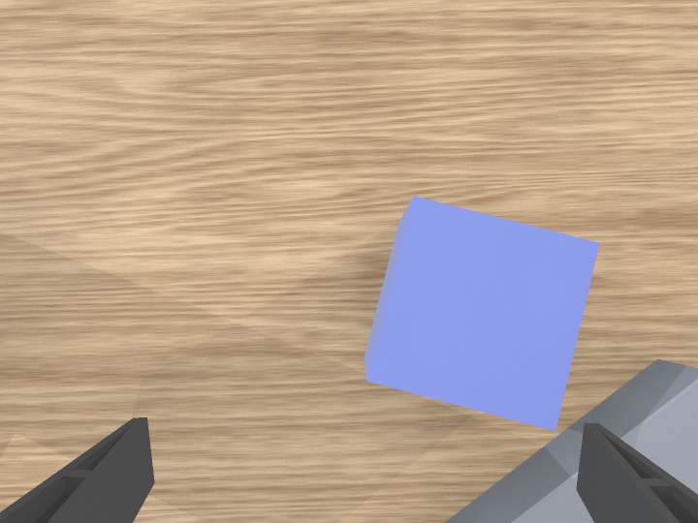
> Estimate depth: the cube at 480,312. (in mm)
around 145 millimetres
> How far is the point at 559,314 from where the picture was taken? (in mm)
around 145 millimetres
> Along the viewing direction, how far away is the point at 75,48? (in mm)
around 210 millimetres
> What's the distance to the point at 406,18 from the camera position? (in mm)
around 207 millimetres
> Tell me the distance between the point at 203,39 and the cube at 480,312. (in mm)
around 157 millimetres
